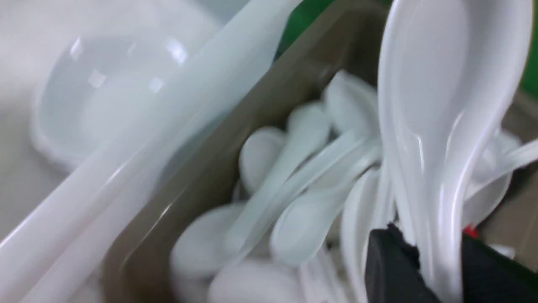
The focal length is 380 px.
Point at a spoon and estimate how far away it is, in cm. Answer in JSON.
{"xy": [266, 141], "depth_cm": 28.1}
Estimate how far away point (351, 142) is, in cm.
28.5
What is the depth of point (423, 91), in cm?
9.7
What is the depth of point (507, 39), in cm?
8.9
